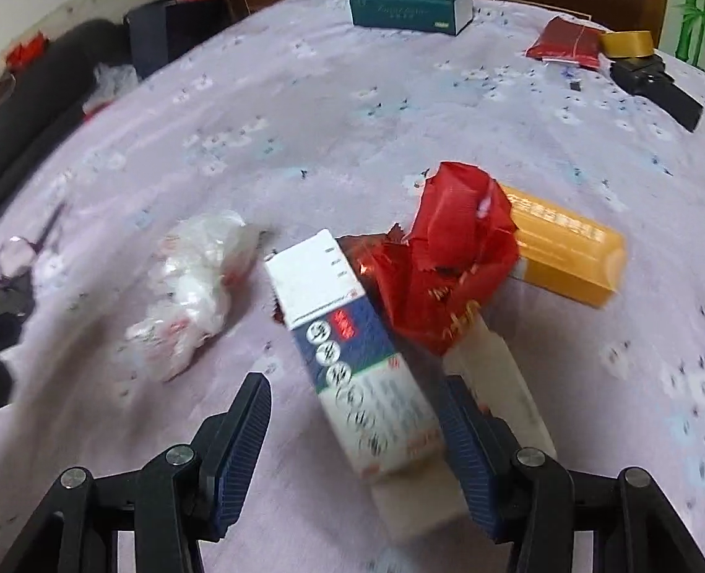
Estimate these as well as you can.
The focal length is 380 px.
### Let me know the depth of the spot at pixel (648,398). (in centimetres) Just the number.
13.8

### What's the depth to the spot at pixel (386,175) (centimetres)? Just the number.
24.9

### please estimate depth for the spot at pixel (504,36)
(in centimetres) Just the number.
36.8

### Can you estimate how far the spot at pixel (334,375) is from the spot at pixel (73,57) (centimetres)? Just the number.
139.1

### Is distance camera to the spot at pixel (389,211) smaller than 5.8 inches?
No.

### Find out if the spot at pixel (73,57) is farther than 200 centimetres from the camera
No.

